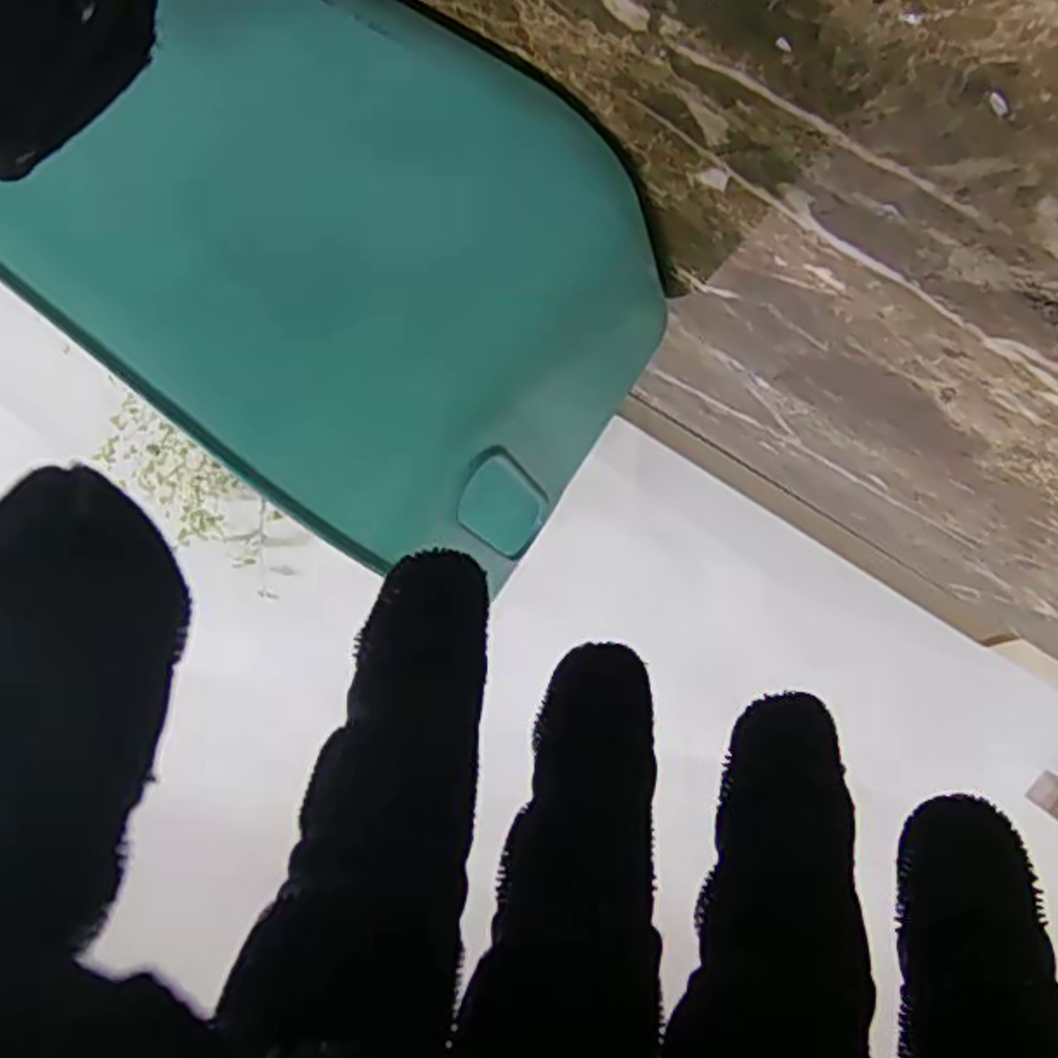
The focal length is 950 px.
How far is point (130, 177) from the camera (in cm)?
29.5
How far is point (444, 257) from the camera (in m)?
0.269
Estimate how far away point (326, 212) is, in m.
0.277
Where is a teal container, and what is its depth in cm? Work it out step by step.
Position in the image: (325, 238)
Opposite edges: (179, 426), (483, 51)
Apparent size = sqrt((483 - 179)**2 + (426 - 51)**2) = 483 px
Real size ~ 14.2 cm
Distance from the camera = focal length * real size / apparent size = 950 * 14.2 / 483 = 27.9 cm
